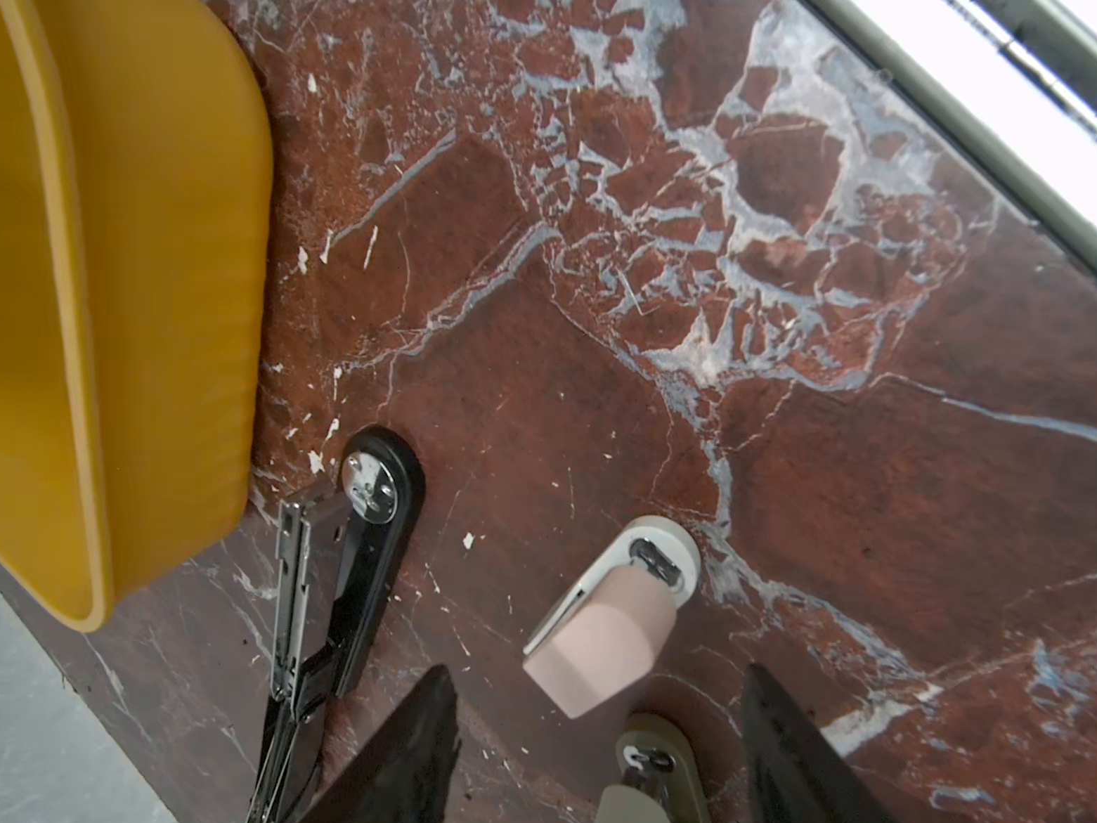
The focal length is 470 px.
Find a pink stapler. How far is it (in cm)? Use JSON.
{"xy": [604, 635], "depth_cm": 12.1}
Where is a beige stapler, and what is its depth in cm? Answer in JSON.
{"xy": [652, 781], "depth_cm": 16.4}
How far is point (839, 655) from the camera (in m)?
0.140
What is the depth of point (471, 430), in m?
0.171
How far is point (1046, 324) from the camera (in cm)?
10.1
